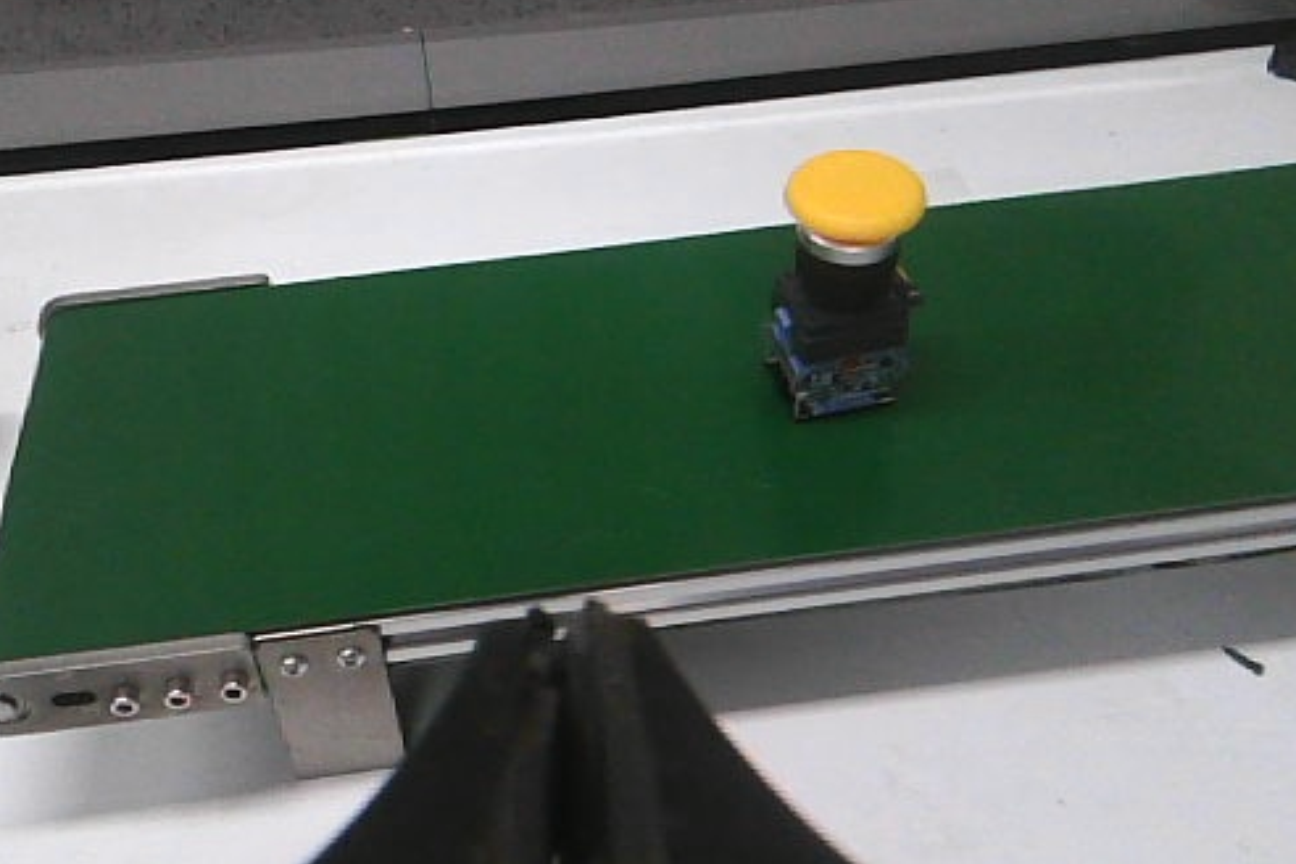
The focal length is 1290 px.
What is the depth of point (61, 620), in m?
0.350
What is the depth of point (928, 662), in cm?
41.2
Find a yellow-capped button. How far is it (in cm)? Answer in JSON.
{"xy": [852, 196], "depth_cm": 35.1}
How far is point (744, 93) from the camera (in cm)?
65.1
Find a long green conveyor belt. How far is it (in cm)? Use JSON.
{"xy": [388, 446], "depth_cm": 39.3}
